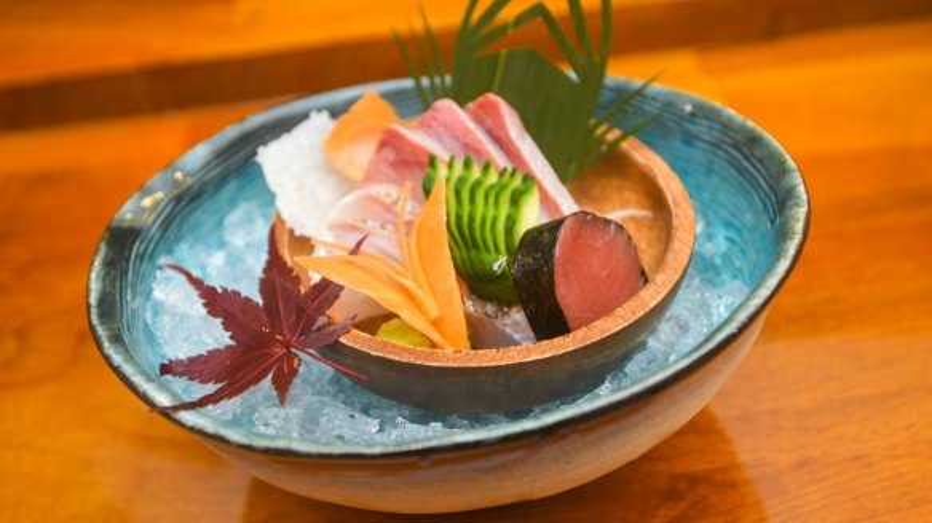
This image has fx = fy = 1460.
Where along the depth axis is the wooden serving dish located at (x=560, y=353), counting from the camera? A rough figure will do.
452 mm.
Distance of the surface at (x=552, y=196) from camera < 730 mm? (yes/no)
Yes.
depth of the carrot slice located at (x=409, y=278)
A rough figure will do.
480 mm.
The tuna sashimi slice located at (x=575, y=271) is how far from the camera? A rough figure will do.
471 mm.
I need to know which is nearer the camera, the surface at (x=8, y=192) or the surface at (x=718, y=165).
The surface at (x=718, y=165).
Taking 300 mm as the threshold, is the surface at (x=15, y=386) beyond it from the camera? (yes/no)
Yes.
